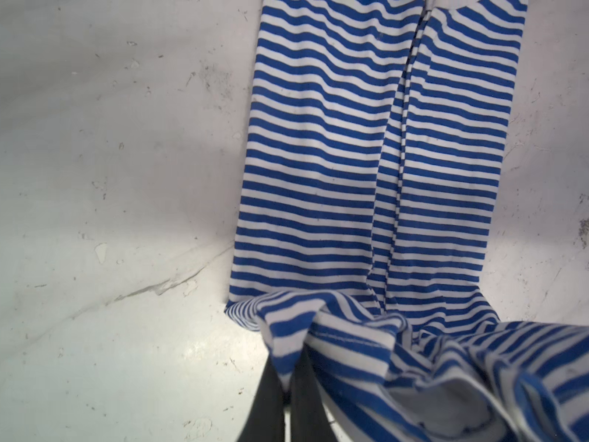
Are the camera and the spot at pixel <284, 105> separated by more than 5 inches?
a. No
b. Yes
b
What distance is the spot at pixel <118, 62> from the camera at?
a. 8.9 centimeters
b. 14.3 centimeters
b
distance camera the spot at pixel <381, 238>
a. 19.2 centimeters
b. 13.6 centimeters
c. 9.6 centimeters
a
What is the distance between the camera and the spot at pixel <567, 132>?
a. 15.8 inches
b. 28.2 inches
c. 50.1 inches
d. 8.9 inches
d
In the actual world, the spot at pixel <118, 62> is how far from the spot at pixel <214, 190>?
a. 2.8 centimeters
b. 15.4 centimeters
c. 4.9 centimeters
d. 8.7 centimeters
d
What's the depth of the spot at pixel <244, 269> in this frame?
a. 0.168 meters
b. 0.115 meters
a
